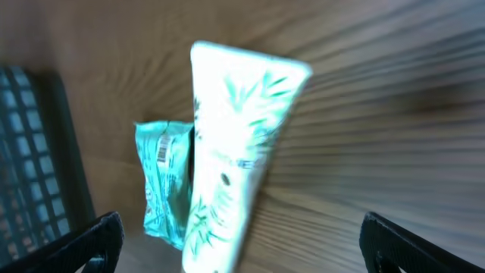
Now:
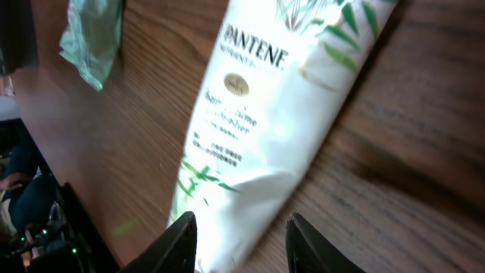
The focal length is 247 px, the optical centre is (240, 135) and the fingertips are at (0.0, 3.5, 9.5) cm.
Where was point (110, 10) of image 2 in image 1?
[183, 186]
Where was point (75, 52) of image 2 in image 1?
[159, 227]
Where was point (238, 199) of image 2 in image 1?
out of view
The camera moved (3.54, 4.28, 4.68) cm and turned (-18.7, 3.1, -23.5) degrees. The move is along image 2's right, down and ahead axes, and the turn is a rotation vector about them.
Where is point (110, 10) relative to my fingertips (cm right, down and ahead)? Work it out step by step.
Match in image 1: (183, 186)
Lens distortion: small
Without the rotation = (183, 186) rotated by (18.7, -3.1, 23.5) degrees = (169, 77)
Shift in y = 77 - 10 = 67 px
Pixels from centre = 77 - 135 = -58 px
Depth = (focal length * move down - pixels from centre * move ahead) / shift = (247 * 4.28 - (-58) * 4.68) / 67 = (1057.16 - (-271.44)) / 67 = 1328.6 / 67 = 19.8 cm
Right of the camera ≈ -10.5 cm
Down from the camera ≈ -10.1 cm
Offset = (right, down, depth) - fingertips = (-10.5, -10.1, 19.8) - (0.0, 3.5, 9.5) = (-10.5, -13.6, 10.3) cm
Between the fingers? no
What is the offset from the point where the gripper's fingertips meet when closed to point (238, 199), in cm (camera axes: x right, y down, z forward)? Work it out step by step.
Match in image 1: out of view, so can't triangulate
Estimated depth ≈ 11.8 cm
Right of the camera = (x - centre x) * depth / focal length = (238 - 240) * 11.8 / 247 = -0.1 cm
Down from the camera = (y - centre y) * depth / focal length = (199 - 135) * 11.8 / 247 = 3.1 cm
Offset = (right, down, depth) - fingertips = (-0.1, 3.1, 11.8) - (0.0, 3.5, 9.5) = (-0.1, -0.4, 2.3) cm
Between the fingers? no
